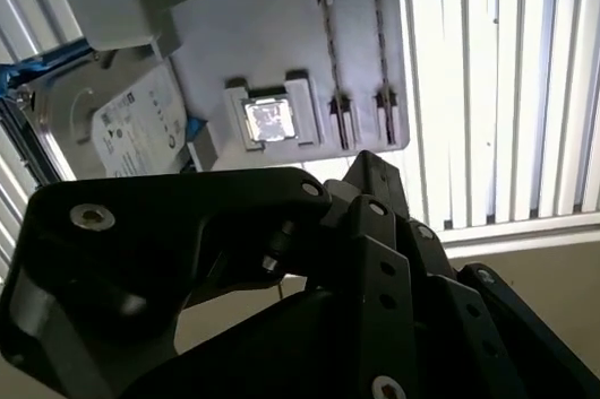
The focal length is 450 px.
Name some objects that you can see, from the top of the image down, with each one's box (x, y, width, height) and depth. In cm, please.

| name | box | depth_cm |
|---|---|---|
| silver hard drive | [17, 47, 171, 133] | 26.2 |
| square CPU chip | [243, 96, 54, 46] | 34.3 |

